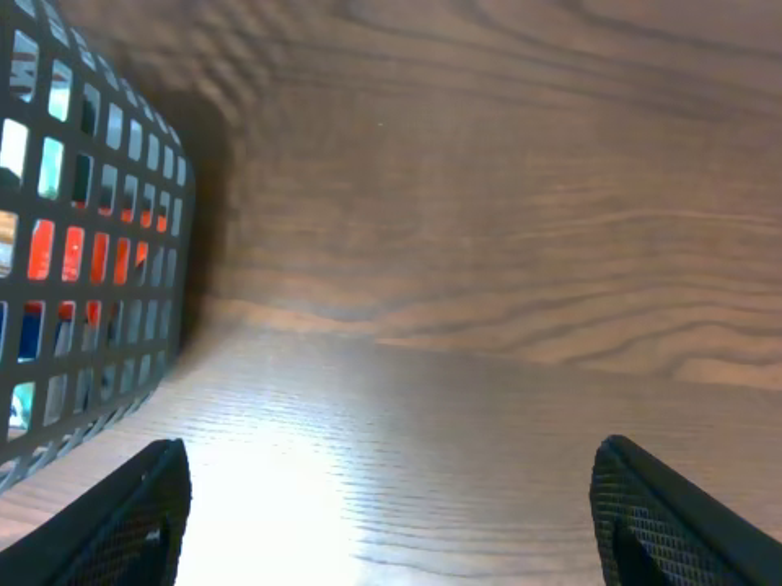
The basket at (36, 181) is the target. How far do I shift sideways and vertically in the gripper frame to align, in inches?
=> left by 5.9 in, then up by 0.9 in
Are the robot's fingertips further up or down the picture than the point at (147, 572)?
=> up
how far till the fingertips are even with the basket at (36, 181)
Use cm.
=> 14.2 cm
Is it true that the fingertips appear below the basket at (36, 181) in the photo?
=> yes
